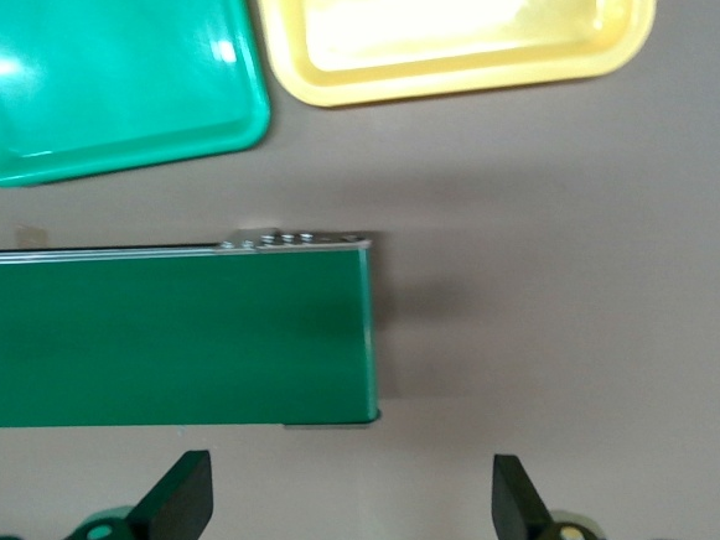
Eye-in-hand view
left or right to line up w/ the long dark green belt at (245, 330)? left
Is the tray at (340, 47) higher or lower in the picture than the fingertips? higher
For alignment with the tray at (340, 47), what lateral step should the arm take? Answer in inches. left 0.9 in
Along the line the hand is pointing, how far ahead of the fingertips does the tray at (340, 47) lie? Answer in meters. 0.224 m
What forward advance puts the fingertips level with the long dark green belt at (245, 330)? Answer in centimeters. 21.3 cm
